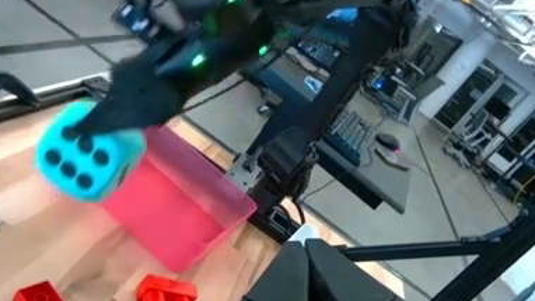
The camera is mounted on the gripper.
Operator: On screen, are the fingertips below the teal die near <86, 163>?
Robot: Yes.
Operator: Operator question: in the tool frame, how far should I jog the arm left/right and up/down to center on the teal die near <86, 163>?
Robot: Left: 0.183 m, then down: 0.080 m.
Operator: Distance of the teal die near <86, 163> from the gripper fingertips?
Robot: 0.379 m.
